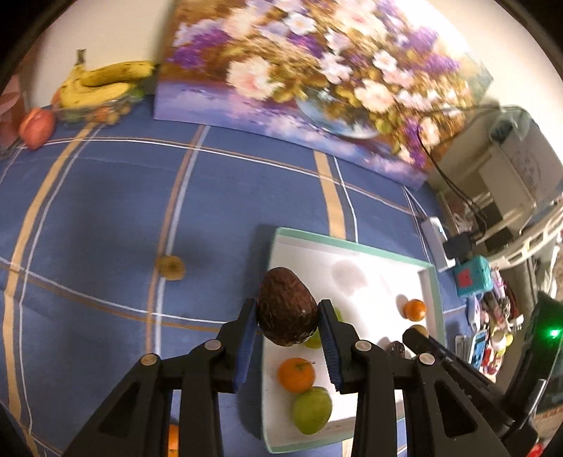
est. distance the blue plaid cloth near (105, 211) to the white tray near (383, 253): 14 in
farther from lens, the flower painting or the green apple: the flower painting
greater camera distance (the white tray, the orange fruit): the white tray
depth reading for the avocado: 4 in
